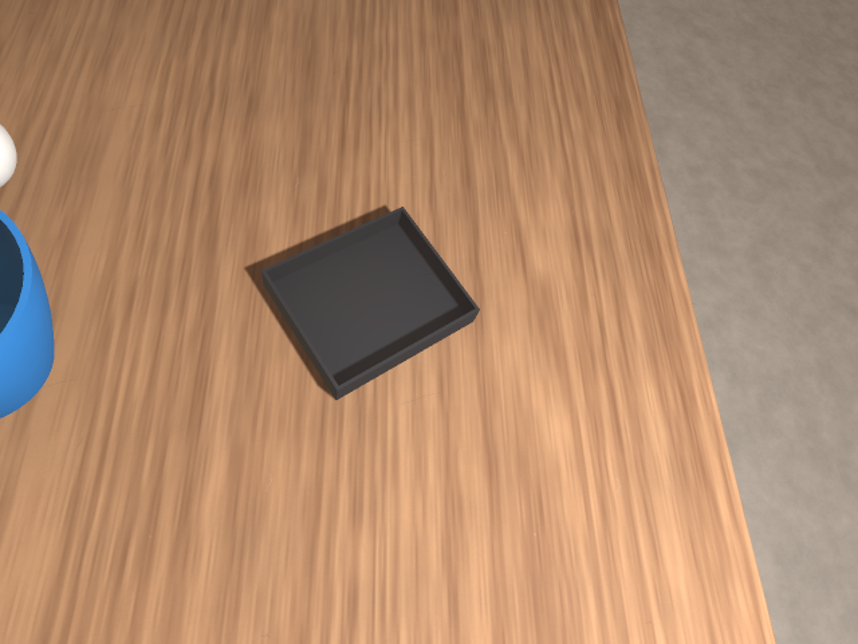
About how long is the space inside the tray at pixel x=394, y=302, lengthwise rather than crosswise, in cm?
8.4 centimeters
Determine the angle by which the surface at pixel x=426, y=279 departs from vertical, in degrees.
90°
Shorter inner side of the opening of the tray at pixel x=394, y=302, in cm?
7.1 centimeters
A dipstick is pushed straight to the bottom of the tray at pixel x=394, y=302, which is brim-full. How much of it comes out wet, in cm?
1.3 centimeters
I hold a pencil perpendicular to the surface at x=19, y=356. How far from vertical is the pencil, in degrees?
79°
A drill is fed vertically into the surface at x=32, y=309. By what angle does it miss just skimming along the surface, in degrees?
7°
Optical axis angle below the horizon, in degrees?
62°
